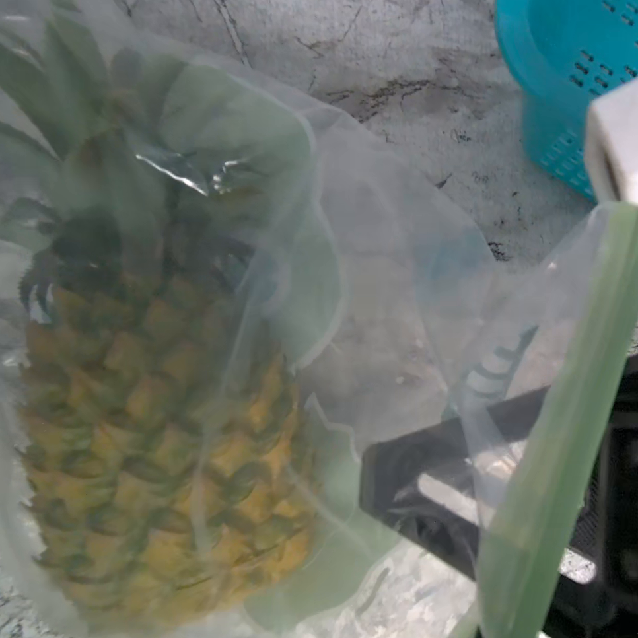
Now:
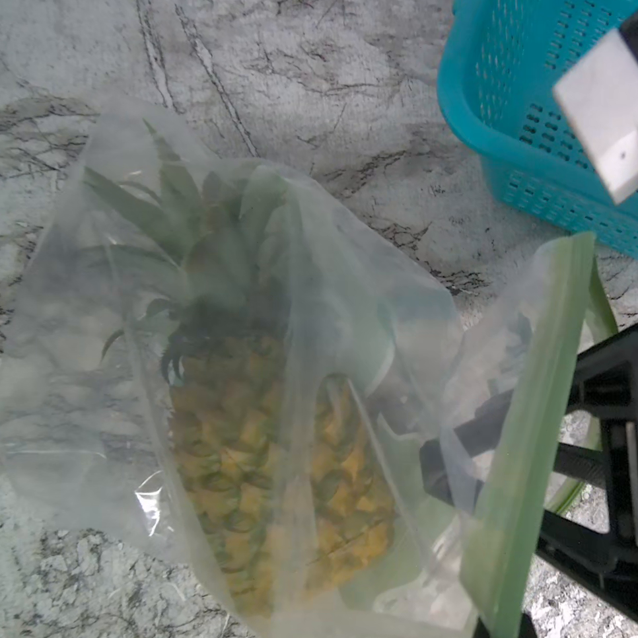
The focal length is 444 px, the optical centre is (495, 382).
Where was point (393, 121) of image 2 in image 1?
[418, 41]
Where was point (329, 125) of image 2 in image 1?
[339, 30]
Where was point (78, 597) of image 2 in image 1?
out of view
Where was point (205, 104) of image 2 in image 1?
out of view
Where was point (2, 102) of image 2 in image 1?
out of view
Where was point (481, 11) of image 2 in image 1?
out of view
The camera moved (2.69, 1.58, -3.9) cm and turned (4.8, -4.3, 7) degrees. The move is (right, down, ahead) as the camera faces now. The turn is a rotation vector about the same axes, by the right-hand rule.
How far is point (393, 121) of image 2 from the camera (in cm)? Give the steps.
Match in image 1: (418, 41)
Lens distortion: small, but non-square pixels can throw off triangulation
Depth by eye ≈ 32.0 cm
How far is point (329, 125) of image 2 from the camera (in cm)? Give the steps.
Match in image 1: (339, 30)
Lens distortion: small, but non-square pixels can throw off triangulation
Depth by eye ≈ 31.2 cm
